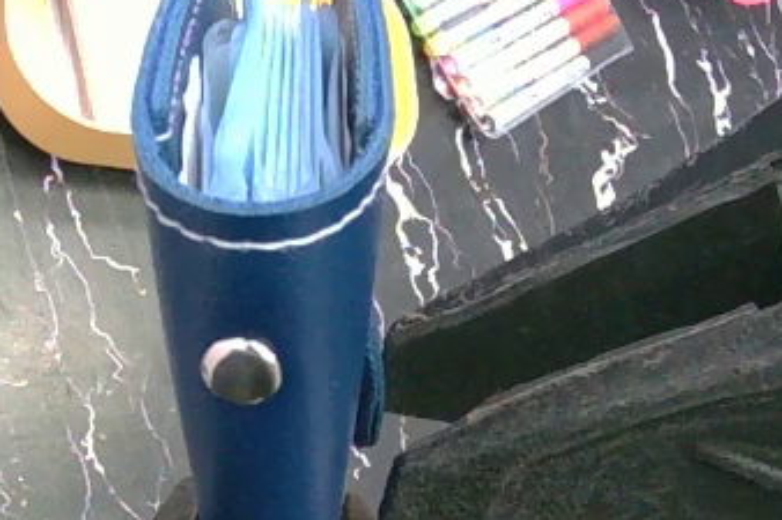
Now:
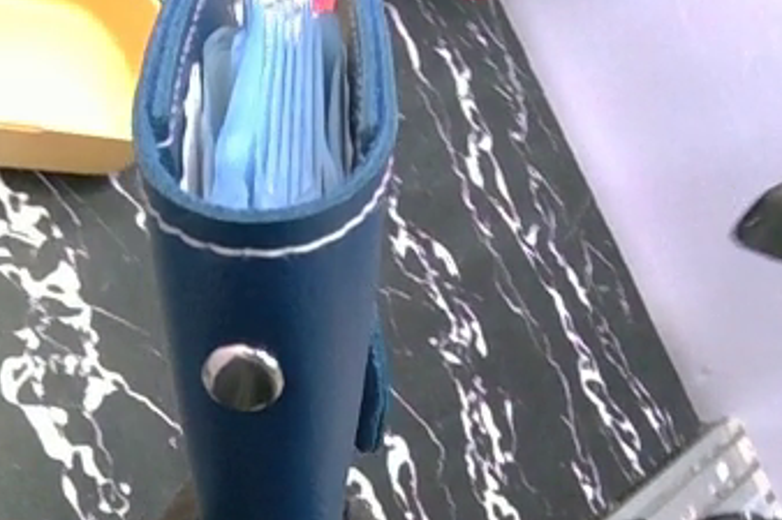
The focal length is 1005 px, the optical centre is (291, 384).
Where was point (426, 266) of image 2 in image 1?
hidden
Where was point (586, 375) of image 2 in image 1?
out of view
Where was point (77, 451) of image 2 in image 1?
hidden
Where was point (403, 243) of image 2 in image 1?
hidden
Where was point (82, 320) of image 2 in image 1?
hidden
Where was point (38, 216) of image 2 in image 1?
hidden
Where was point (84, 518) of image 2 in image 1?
out of view
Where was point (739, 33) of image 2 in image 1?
out of view
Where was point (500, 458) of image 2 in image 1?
out of view
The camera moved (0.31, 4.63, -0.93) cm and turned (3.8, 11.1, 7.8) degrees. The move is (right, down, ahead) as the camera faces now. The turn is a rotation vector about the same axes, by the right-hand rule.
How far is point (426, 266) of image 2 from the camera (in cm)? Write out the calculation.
Same point in image 1: hidden, so can't triangulate
Depth by eye ≈ 62.8 cm
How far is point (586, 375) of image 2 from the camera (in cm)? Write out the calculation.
Same point in image 1: out of view, so can't triangulate
Depth by eye ≈ 70.6 cm
